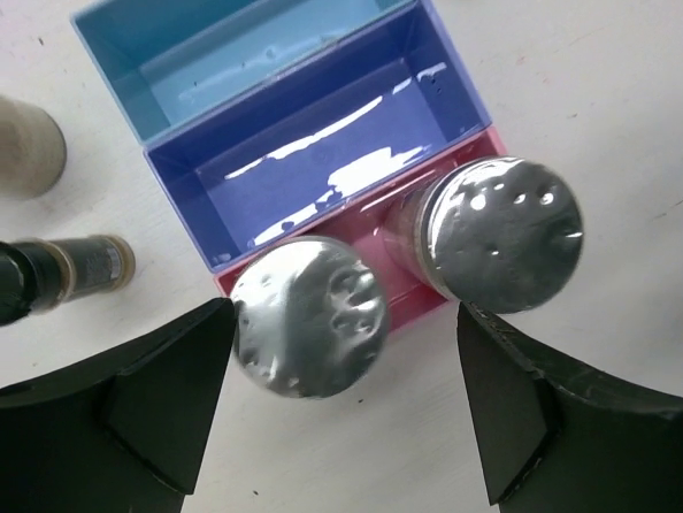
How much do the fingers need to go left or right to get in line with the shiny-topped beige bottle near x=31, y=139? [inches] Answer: left 7.6
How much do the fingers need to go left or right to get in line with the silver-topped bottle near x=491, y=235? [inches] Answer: right 2.0
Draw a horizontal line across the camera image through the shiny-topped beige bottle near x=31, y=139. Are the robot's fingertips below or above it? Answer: Below.
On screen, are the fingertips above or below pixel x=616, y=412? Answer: Above.
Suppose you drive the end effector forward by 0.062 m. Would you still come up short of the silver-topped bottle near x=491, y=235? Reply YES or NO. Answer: NO.
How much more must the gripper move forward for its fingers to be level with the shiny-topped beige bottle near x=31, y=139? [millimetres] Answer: 143
